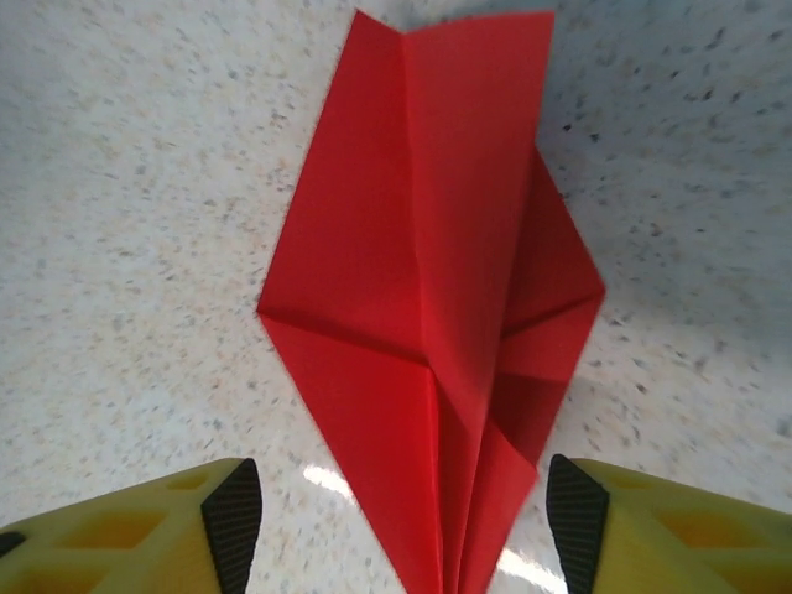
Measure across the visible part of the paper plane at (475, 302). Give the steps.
Actual span ≈ 9.5 cm
Opposite edges: (279, 236), (585, 339)
Apparent span = √((585 - 279)² + (339 - 236)²) = 323 px
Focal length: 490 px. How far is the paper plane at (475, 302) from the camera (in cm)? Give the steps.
Distance from the camera = focal length × actual span / apparent span = 490 × 9.5 / 323 = 14.4 cm
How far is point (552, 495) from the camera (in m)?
0.09
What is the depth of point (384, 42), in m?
0.14
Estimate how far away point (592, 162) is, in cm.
14.1
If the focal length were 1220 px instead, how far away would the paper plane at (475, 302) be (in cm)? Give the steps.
Distance from the camera = focal length × actual span / apparent span = 1220 × 9.5 / 323 = 35.9 cm
